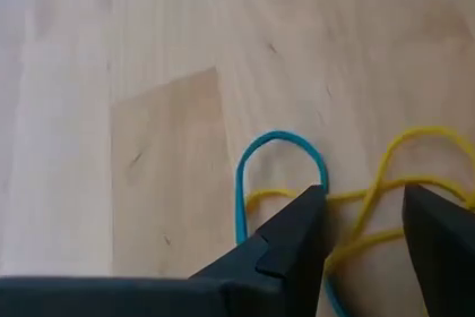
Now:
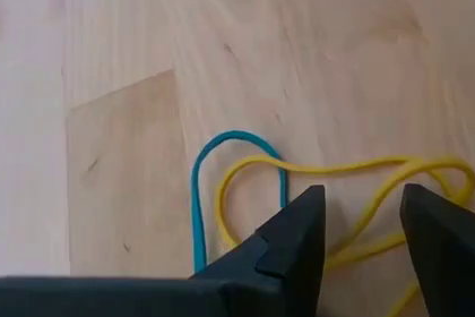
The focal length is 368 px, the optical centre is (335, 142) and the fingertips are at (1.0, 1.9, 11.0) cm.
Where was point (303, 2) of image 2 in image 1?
[348, 2]
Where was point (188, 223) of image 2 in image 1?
[231, 222]
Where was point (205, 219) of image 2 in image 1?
[248, 218]
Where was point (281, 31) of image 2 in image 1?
[325, 30]
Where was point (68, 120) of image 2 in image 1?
[111, 114]
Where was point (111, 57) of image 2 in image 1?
[154, 53]
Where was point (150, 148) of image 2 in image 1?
[193, 145]
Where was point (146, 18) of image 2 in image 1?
[189, 16]
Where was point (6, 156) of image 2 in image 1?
[51, 149]
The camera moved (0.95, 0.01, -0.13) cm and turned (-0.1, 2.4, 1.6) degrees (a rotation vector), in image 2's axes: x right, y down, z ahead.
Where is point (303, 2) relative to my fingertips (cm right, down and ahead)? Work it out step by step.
In image 1: (348, 2)
Lens distortion: small
With the camera's turn undone = (348, 2) rotated by (0.1, -2.4, -1.6) degrees = (329, 1)
Disparity in x = 329 - 303 = 26 px
Pixels from centre = 329 - 335 = -6 px
Depth = (focal length · move right - pixels from centre · move ahead) / disparity = (368 · 0.95 - (-6) · (-0.13)) / 26 = (349.6 - 0.78) / 26 = 348.82 / 26 = 13.4 cm
Right of the camera = (x - centre x) · depth / focal length = (303 - 335) · 13.4 / 368 = -1.2 cm
Down from the camera = (y - centre y) · depth / focal length = (2 - 142) · 13.4 / 368 = -5.1 cm
Offset = (right, down, depth) - fingertips = (-1.2, -5.1, 13.4) - (1.0, 1.9, 11.0) = (-2.2, -7.0, 2.4) cm
Between the fingers? no
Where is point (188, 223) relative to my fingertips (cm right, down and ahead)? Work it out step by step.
In image 1: (231, 222)
Lens distortion: small
With the camera's turn undone = (231, 222) rotated by (0.1, -2.4, -1.6) degrees = (216, 225)
Disparity in x = 216 - 188 = 28 px
Pixels from centre = 216 - 335 = -119 px
Depth = (focal length · move right - pixels from centre · move ahead) / disparity = (368 · 0.95 - (-119) · (-0.13)) / 28 = (349.6 - 15.47) / 28 = 334.13 / 28 = 11.9 cm
Right of the camera = (x - centre x) · depth / focal length = (188 - 335) · 11.9 / 368 = -4.8 cm
Down from the camera = (y - centre y) · depth / focal length = (223 - 142) · 11.9 / 368 = 2.6 cm
Offset = (right, down, depth) - fingertips = (-4.8, 2.6, 11.9) - (1.0, 1.9, 11.0) = (-5.8, 0.7, 0.9) cm
Between the fingers? no
